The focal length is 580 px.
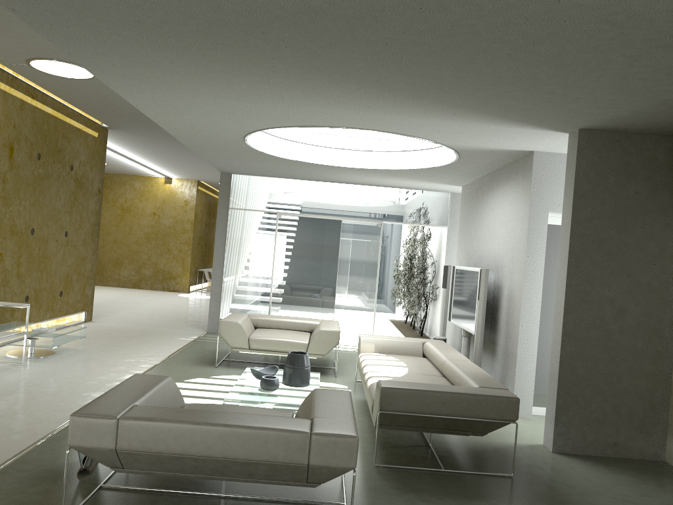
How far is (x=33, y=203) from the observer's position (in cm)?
771

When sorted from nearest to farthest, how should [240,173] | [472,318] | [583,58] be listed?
[583,58] < [472,318] < [240,173]

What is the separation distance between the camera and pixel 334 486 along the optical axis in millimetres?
3753

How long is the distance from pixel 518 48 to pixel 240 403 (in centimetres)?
336

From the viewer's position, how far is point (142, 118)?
8.89m

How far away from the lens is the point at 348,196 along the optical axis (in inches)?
388

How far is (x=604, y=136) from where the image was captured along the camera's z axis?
4.85 m

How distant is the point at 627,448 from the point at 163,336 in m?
6.59

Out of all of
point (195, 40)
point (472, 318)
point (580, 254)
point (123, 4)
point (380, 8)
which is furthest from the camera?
point (472, 318)

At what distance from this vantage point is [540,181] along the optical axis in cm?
589

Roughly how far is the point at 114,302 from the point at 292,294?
17.4 feet

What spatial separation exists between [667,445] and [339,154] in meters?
5.07

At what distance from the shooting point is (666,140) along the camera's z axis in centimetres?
486

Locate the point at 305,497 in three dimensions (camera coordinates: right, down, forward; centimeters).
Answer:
(-19, 149, 355)

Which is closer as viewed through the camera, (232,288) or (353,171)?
(353,171)

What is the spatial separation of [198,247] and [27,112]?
10617 millimetres

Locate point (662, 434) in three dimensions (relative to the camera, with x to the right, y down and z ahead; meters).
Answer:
(2.71, 1.51, 4.86)

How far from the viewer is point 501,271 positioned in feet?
21.9

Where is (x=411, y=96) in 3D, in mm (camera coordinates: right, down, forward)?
(552, -1155, 4314)

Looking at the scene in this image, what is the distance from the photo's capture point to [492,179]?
7342 millimetres

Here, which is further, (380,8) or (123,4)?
(123,4)

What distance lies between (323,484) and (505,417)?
1.40 meters

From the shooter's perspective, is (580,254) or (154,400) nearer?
(154,400)
